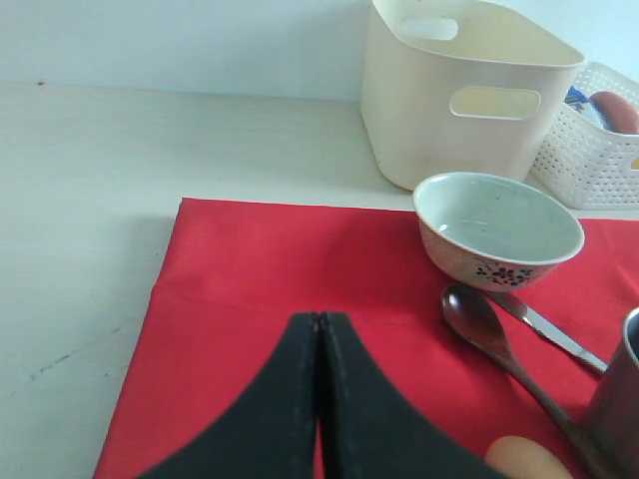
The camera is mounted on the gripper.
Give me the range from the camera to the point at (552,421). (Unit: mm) 287
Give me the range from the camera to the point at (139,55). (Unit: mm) 631
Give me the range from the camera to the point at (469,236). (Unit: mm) 424
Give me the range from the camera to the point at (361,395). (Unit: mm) 80
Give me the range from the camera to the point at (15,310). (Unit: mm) 339
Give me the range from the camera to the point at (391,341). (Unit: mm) 324
